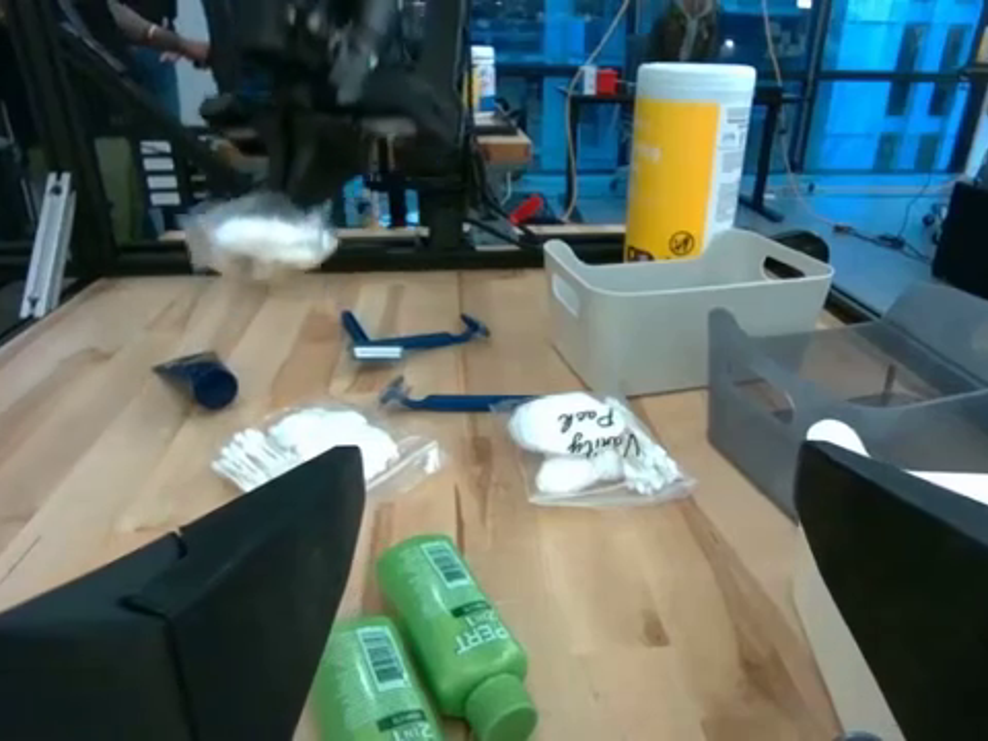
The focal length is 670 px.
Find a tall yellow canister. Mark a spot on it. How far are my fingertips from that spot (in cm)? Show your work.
Where the fingertips would meet: at (597, 482), depth ≈ 10.9 cm
Tall yellow canister: at (692, 95), depth ≈ 58.6 cm
Ahead = object depth - fingertip depth = 58.6 - 10.9 = 47.7 cm
Right of the fingertips ≈ 13.0 cm
Down from the fingertips ≈ -25.6 cm
Total distance = sqrt(ahead^2 + right^2 + down^2) = sqrt(47.7^2 + 13.0^2 + (-25.6)^2) = 55.7 cm
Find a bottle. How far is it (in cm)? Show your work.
Pixel: (468, 651)
Opposite edges: (419, 662), (502, 622)
Size in the image = sqrt((502 - 419)^2 + (662 - 622)^2) = 92 px
Real size ≈ 3.4 cm
Depth = focal length * real size / size in the image = 670 * 3.4 / 92 = 24.8 cm
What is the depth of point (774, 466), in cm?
36.2
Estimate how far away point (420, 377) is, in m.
0.499
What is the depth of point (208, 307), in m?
0.628
